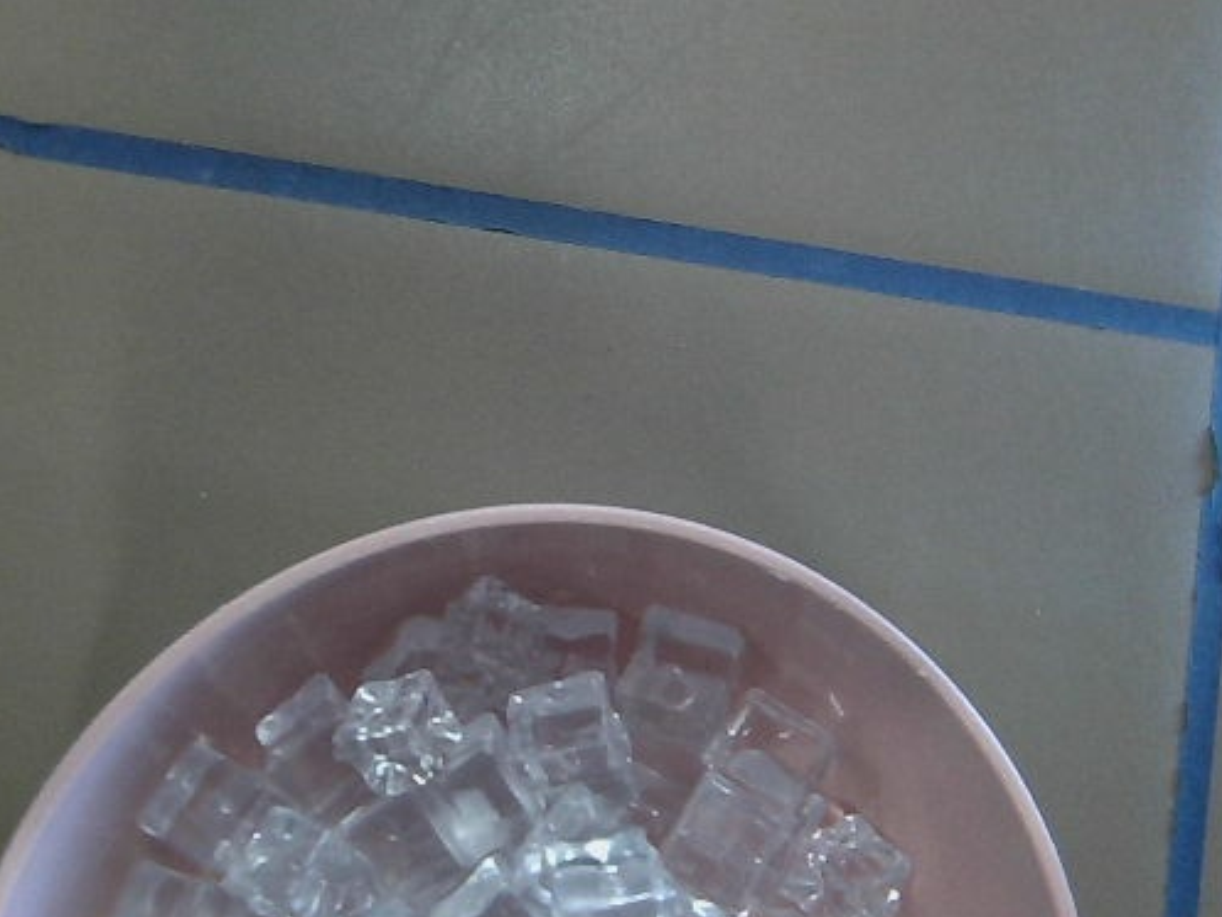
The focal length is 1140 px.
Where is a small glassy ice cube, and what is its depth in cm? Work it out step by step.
Pixel: (202, 797)
Endpoints: (171, 850), (232, 760)
Span in pixels = √((232 - 171)² + (850 - 760)²) = 109 px
True span ≈ 2.2 cm
Distance from the camera = focal length · true span / span in pixels = 1140 · 2.2 / 109 = 23.0 cm
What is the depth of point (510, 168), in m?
0.306
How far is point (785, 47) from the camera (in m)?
0.316
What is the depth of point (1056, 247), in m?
0.321
